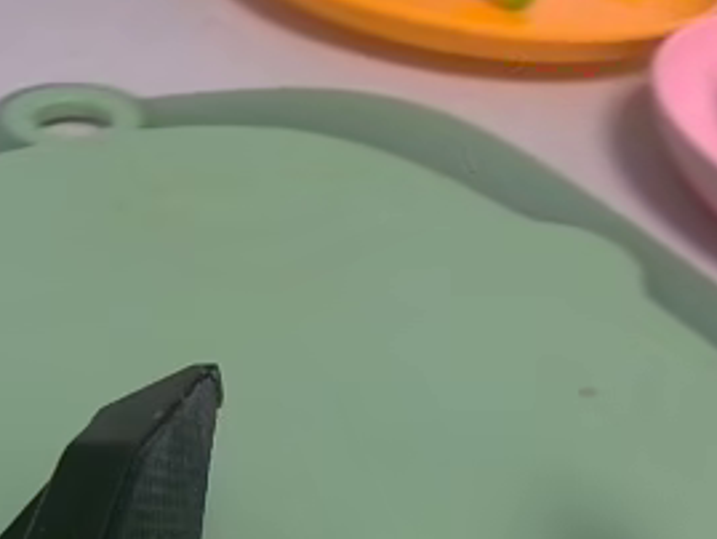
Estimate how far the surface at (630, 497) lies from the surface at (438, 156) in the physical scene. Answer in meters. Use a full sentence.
The actual distance between the surface at (438, 156) and the surface at (630, 497) is close to 0.123 meters.
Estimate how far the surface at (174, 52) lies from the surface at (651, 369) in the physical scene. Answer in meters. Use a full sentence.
The actual distance between the surface at (651, 369) and the surface at (174, 52) is close to 0.183 meters.
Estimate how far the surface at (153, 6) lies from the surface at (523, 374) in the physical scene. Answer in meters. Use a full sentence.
The actual distance between the surface at (523, 374) and the surface at (153, 6) is close to 0.207 meters.
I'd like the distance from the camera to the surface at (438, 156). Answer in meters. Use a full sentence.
From where the picture was taken, the surface at (438, 156) is about 0.277 meters away.
